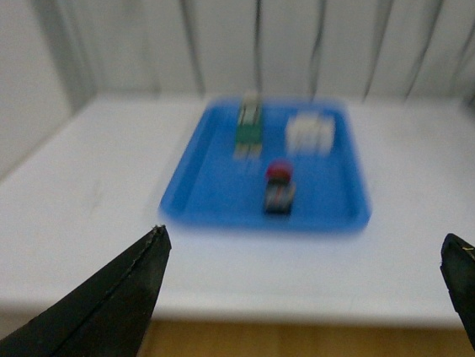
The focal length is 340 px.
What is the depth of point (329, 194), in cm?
48.9
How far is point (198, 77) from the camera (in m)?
0.693
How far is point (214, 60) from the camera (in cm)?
66.7
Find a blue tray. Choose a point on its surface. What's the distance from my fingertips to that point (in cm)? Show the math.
Where the fingertips would meet: pixel (298, 230), depth ≈ 10.2 cm
Blue tray: pixel (216, 188), depth ≈ 50.0 cm
Forward = object depth − fingertip depth = 50.0 − 10.2 = 39.8 cm
Right of the fingertips ≈ -8.8 cm
Down from the fingertips ≈ 2.2 cm
Distance = √(forward² + right² + down²) = √(39.8² + (-8.8)² + 2.2²) = 40.8 cm
